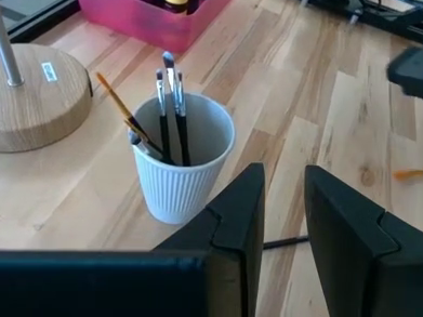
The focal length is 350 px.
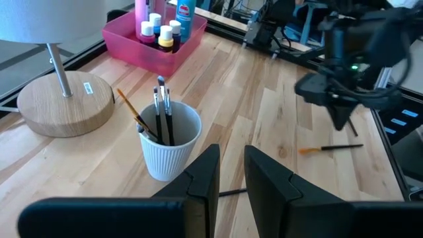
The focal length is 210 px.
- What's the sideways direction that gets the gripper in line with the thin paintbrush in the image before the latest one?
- Right
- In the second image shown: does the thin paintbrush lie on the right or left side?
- Right
